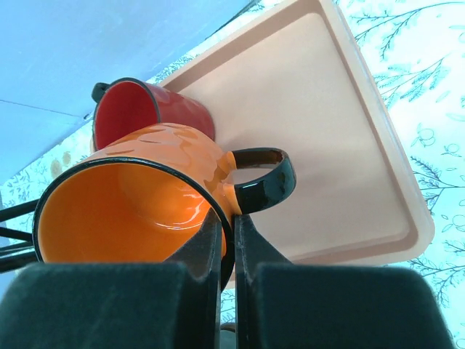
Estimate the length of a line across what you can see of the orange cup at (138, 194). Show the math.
Actual span: about 9.6 cm
Edges: (47, 188), (276, 204)
Span in the image = sqrt((276 - 47)^2 + (204 - 188)^2) = 230 px
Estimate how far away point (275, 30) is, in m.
0.261
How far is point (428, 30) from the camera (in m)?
0.218
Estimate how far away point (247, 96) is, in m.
0.282
